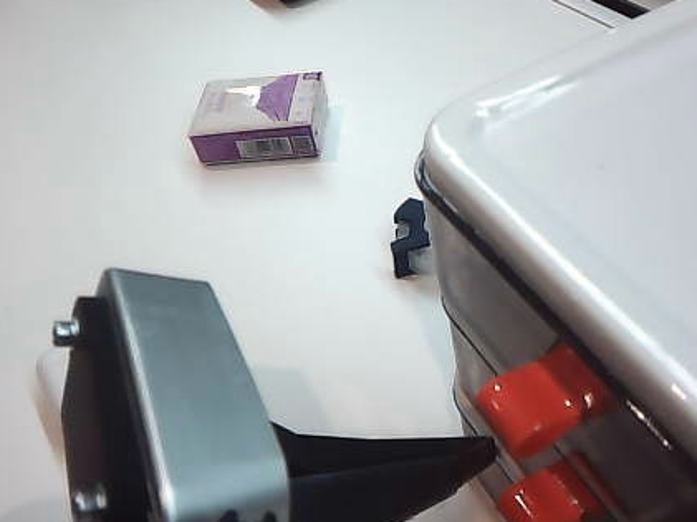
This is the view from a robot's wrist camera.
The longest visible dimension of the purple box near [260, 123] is 8.1 cm.
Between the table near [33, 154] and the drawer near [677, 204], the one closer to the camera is the drawer.
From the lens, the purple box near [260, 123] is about 43.6 cm away.
